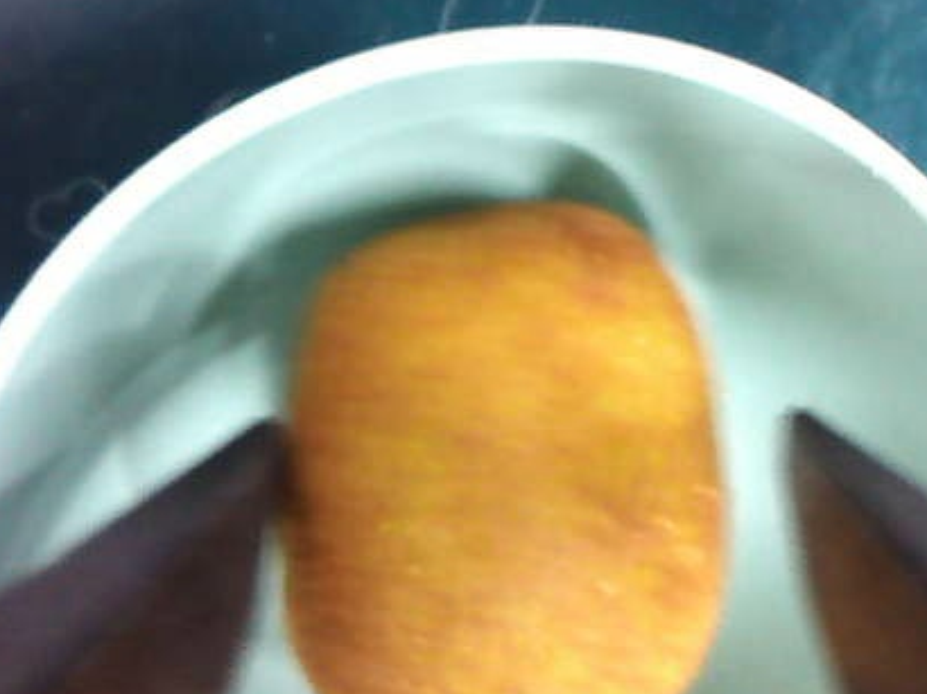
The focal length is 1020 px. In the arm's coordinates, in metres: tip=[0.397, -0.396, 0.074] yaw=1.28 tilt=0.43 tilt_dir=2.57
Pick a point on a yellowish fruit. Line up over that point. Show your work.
Yellowish fruit: pixel (507, 469)
Going straight down, the gripper lands at: (543, 442)
Offset right in the image ≈ -0.005 m
Offset up in the image ≈ -0.001 m
Image right, in the arm's axes = (cos(yaw), sin(yaw)) = (cos(1.28), sin(1.28)) = (0.287, 0.958)
Image up, in the arm's axes = (-sin(yaw), cos(yaw)) = (-0.958, 0.287)
Move = offset right * image right + offset up * image up = -0.005 * (0.287, 0.958) + (-0.001) * (-0.958, 0.287) = (0.000, -0.005) m
Target = tip + move = (0.397, -0.396) + (0.000, -0.005) = (0.397, -0.401) m
Length of the move = sqrt(0.000^2 + (-0.005)^2) = 0.005 m
Already lined up (within 0.02 m)? 0.005 < 0.02, so yes
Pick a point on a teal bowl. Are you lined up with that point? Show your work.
Teal bowl: pixel (925, 331)
Going straight down, the gripper lands at: (543, 442)
Offset right in the image ≈ 0.047 m
Offset up in the image ≈ 0.013 m
Image right, in the arm's axes = (cos(yaw), sin(yaw)) = (cos(1.28), sin(1.28)) = (0.287, 0.958)
Image up, in the arm's axes = (-sin(yaw), cos(yaw)) = (-0.958, 0.287)
Move = offset right * image right + offset up * image up = 0.047 * (0.287, 0.958) + 0.013 * (-0.958, 0.287) = (0.001, 0.049) m
Target = tip + move = (0.397, -0.396) + (0.001, 0.049) = (0.398, -0.347) m
Length of the move = sqrt(0.001^2 + 0.049^2) = 0.049 m
Lined up (within 0.02 m)? 0.049 >= 0.02, so no
